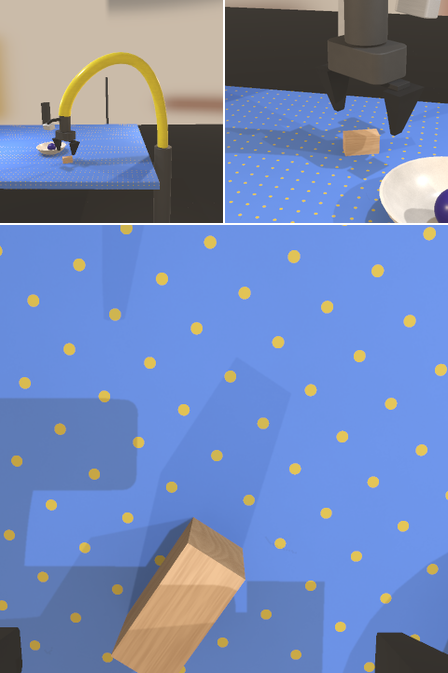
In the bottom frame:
**Say the depth of the block seen at [181, 601]. Round it. Use a full sentence.**
The camera sees the block seen at [181, 601] at a depth of 15 cm.

**10 cm: is pixel [149, 506] farther than that from the camera? Return a boolean.**
true

**How far apart are the block seen at [181, 601] and pixel [334, 434] in real space, point to point? Round it. Use a full sentence.**
Pixel [334, 434] lies at a distance from the block seen at [181, 601] of about 7 cm.

**Compute the depth of pixel [334, 434] in camera coordinates. Round it. Use a full sentence.**
The photo places pixel [334, 434] at a depth of 17 cm.

**How far from the camera would you say pixel [318, 542] is? Round it. Use a full sentence.**
Seen from the camera, pixel [318, 542] lies at a depth of 17 cm.

**what is distance of pixel [207, 521] to the camera
Round it. Use a full sentence.**
The distance from the camera to pixel [207, 521] is 17 cm.

**how far away is pixel [30, 350] from the camera in this shot
Round it. Use a full sentence.**
The estimated depth of pixel [30, 350] from the camera is 16 cm.

